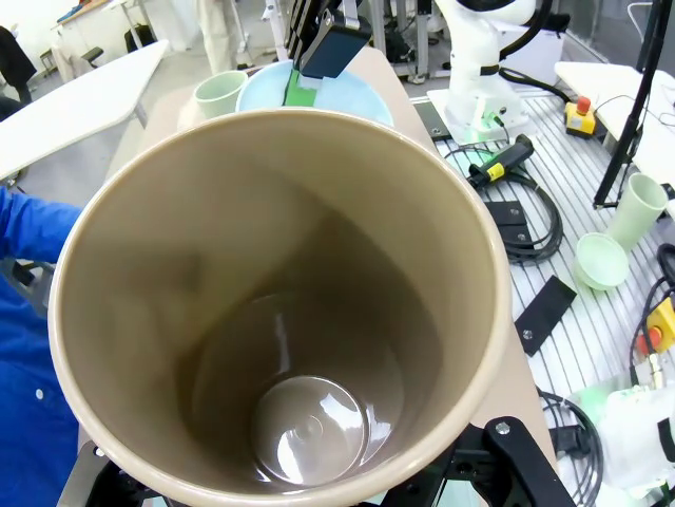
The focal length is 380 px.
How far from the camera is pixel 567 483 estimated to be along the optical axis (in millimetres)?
398

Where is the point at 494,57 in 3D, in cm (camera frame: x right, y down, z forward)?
(35.9, -44.5, 69.8)

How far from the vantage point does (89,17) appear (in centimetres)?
278.7

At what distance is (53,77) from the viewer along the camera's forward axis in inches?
145.38

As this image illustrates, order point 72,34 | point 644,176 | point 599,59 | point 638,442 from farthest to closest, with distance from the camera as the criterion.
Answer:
point 72,34
point 599,59
point 644,176
point 638,442

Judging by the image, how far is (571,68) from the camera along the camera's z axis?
0.88 meters

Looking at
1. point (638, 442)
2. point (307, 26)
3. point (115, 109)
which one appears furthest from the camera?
point (115, 109)

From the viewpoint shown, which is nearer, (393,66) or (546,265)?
(546,265)

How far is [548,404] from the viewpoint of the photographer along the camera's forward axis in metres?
0.48

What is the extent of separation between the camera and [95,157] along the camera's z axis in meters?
2.40

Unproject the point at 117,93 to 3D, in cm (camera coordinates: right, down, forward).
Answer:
(-68.1, -54.3, 102.0)

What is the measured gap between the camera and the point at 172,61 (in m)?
3.14

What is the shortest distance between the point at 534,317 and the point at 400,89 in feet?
1.71

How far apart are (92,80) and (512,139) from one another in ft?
4.74

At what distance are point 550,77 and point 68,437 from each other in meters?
2.75

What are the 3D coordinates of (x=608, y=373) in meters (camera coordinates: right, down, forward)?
(0.459, 0.183, 0.495)

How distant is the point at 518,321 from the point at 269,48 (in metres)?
3.03

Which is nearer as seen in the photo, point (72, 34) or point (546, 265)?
point (546, 265)

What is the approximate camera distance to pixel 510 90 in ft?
2.58

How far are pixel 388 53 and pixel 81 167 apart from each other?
2310mm

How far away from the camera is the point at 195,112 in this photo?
2.560ft

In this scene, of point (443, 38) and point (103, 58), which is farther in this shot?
point (103, 58)

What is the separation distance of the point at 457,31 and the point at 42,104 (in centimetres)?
154.7
